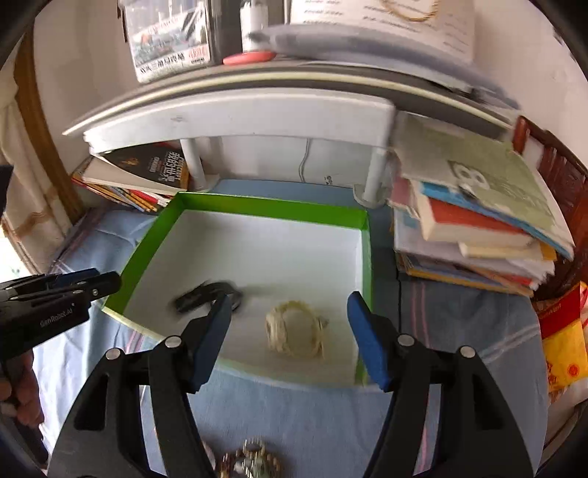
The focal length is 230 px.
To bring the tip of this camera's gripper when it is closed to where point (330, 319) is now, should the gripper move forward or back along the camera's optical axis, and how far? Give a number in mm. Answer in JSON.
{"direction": "forward", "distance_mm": 124}

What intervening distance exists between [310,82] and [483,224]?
8.35 inches

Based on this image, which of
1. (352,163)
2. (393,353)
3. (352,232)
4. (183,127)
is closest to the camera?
(393,353)

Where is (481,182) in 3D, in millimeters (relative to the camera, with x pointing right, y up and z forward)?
(191, 57, 161)

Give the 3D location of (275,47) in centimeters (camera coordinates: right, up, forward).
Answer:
(-1.2, 14.9, 12.8)

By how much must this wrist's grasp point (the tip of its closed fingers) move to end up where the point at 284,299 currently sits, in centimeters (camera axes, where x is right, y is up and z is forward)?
(-0.9, -3.8, 14.4)

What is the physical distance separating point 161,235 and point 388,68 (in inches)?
12.85

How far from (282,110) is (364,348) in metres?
0.122

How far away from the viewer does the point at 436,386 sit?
180mm

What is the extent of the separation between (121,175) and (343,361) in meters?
0.449

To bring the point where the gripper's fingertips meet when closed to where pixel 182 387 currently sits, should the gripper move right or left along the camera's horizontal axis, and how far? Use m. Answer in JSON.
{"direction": "left", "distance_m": 0.035}

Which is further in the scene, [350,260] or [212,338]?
[350,260]

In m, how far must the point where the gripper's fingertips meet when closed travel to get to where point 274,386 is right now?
0.141

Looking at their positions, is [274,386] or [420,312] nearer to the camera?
[274,386]

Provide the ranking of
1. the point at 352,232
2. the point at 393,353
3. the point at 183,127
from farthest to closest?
the point at 352,232, the point at 183,127, the point at 393,353

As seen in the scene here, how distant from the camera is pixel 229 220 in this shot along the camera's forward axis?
32.9 cm

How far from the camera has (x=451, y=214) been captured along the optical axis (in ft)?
0.587

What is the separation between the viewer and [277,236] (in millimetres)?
327

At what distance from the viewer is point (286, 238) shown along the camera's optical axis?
0.327m

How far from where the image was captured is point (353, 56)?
12.1 cm

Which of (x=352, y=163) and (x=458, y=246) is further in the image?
(x=352, y=163)

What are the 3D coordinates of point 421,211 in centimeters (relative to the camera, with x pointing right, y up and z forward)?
(13.6, 2.9, 20.7)

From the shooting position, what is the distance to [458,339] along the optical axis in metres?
0.210

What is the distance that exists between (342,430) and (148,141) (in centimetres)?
31.1

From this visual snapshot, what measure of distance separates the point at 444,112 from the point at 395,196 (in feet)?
0.554

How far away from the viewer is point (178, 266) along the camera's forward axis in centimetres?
30.5

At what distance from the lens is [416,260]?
0.269 m
